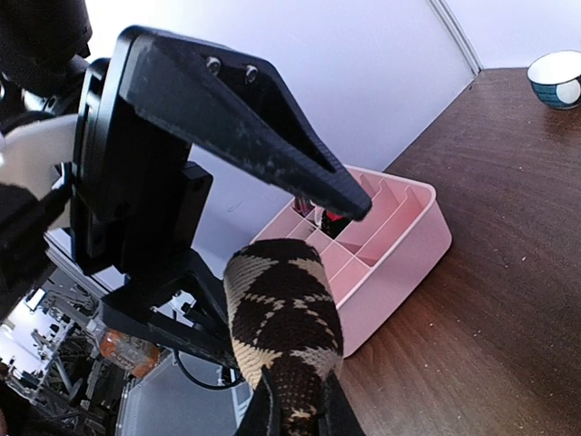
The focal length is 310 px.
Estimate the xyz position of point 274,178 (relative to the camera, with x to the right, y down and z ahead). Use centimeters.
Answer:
(-0.5, -1.0, 8.0)

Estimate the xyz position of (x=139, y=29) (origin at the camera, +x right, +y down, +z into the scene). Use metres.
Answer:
(-0.045, -0.054, 0.071)

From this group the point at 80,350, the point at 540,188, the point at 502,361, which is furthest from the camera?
the point at 80,350

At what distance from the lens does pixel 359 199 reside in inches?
3.39

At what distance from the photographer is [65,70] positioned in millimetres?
117

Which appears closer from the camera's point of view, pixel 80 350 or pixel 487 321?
pixel 487 321

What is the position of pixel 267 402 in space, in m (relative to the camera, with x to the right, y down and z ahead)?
(-0.007, 0.047, 0.068)

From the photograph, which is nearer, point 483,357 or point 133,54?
point 133,54

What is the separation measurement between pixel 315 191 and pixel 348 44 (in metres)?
0.604

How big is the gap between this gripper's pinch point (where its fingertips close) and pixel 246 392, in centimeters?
39.2

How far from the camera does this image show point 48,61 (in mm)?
101

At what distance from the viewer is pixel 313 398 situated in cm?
7.0

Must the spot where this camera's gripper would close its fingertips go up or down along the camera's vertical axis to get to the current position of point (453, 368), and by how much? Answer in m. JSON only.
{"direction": "down", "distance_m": 0.094}

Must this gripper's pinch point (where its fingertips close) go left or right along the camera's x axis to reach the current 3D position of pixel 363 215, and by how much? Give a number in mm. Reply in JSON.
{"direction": "right", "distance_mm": 17}

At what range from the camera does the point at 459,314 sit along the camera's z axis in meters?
0.286

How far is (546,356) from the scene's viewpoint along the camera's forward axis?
0.614ft

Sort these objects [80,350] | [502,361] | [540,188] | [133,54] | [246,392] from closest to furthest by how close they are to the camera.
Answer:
1. [133,54]
2. [502,361]
3. [540,188]
4. [246,392]
5. [80,350]

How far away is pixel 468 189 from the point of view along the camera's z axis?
398 mm

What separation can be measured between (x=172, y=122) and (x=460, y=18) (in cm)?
77.6

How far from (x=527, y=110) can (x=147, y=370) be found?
0.998 metres

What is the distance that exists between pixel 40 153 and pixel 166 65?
80mm

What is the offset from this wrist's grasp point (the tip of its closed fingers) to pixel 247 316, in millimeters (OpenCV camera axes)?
(-17, -22, 4)

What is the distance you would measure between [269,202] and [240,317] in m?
0.540

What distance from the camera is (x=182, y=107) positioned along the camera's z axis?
7.5 centimetres

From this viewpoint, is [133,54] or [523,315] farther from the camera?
[523,315]

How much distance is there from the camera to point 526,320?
0.225 metres

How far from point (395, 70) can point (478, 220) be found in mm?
415
